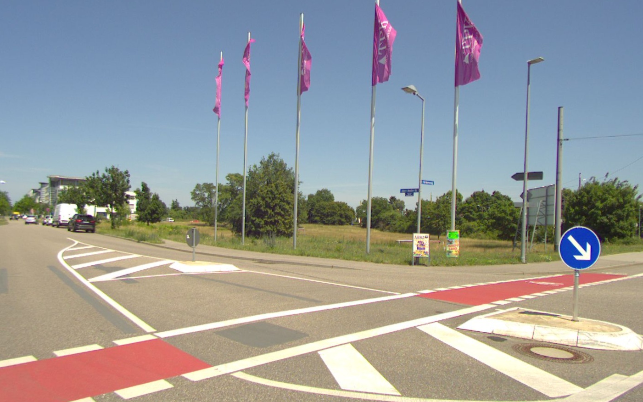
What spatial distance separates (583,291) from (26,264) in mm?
15621

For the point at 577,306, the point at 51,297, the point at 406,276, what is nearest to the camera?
the point at 51,297

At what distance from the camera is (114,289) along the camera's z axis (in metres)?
9.19

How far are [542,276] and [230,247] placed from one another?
13894 mm

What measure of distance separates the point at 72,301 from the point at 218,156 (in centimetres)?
2175

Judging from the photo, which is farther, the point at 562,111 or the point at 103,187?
the point at 103,187

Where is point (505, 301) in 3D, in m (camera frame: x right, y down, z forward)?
(3.61, 1.93, 9.35)

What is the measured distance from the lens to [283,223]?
187 feet

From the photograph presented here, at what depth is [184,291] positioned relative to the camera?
30.0 ft

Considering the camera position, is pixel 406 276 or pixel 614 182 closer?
pixel 406 276

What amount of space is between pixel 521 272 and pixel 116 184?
112ft

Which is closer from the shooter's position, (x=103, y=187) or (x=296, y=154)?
(x=296, y=154)

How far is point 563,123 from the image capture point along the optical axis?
31.0 m

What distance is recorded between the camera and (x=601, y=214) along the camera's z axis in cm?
7593

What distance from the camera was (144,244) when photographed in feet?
80.7

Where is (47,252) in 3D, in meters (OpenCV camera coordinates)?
(-11.17, 1.98, 17.54)

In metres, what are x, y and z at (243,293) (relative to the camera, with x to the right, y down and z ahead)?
(-1.60, 1.81, 9.12)

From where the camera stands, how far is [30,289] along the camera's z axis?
9074 mm

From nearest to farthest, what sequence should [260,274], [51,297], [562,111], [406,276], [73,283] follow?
[51,297] < [73,283] < [260,274] < [406,276] < [562,111]

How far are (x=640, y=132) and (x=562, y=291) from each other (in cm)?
2190

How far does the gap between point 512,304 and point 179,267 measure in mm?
8707

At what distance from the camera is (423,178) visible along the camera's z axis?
737 inches

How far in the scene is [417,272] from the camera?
49.8ft
